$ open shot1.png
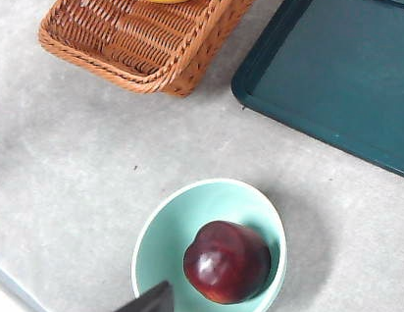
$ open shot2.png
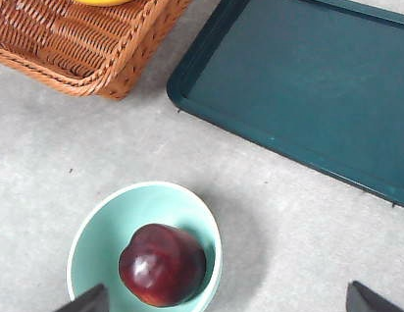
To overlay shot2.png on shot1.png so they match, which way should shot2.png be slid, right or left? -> Right.
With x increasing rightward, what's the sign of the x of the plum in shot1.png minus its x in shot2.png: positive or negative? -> Positive.
